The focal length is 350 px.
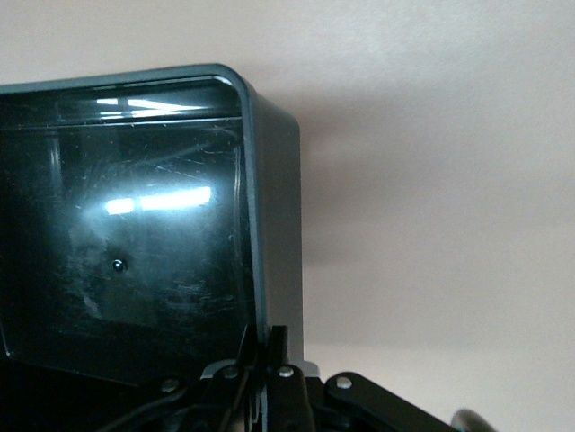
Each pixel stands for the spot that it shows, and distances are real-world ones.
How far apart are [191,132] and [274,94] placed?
0.069 metres

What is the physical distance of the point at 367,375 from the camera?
1.148 feet

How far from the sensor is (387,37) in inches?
9.43

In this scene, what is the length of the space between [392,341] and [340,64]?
9.81 inches

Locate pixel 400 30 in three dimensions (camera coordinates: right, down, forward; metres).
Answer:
(0.076, -0.128, 0.237)

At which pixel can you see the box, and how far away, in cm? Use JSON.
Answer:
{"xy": [136, 251], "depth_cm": 29.9}

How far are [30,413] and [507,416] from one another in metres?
0.434

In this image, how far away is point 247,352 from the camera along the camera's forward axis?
135 mm

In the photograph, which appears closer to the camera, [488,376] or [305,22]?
[305,22]

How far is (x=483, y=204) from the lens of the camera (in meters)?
0.270

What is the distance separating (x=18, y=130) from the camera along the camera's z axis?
278 millimetres

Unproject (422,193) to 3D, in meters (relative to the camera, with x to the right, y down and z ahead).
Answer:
(0.105, -0.019, 0.275)

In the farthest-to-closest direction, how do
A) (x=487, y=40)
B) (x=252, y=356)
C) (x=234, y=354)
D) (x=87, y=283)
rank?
(x=87, y=283) > (x=234, y=354) > (x=487, y=40) > (x=252, y=356)

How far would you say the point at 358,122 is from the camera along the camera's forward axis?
0.263m

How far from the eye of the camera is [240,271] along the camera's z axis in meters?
0.280

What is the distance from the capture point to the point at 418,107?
0.253m

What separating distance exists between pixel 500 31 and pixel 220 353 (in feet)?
1.052

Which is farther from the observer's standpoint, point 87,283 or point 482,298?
point 87,283
